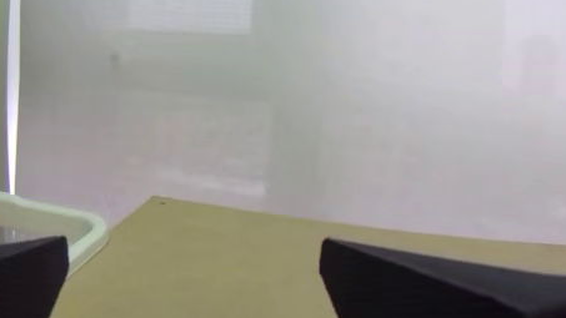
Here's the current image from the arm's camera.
Question: From the camera's viewpoint, is the spot at pixel [507, 3] closer in than the spot at pixel [90, 272]? Yes or no?
Answer: no

Question: From the camera's viewpoint, is the spot at pixel [361, 251] closer in than the spot at pixel [194, 293]? Yes or no?
Answer: yes

Question: From the camera's viewpoint, is the spot at pixel [210, 277] closer in than the spot at pixel [529, 156]? Yes or no?
Answer: yes

Question: what is distance of the spot at pixel [64, 252] to the camera
A rough figure will do. Tell me briefly.
Answer: 94 mm from the camera.

Question: Give the 3D distance separating the spot at pixel [64, 252] and the spot at pixel [361, 251]. A rough figure will do. Tell me briefly.
Answer: It's about 71 mm.

Question: Roughly how far is the spot at pixel [529, 156] from the spot at pixel [210, 277] in the actual scene? A rough figure will do. Tell me briefly.
Answer: ~590 mm

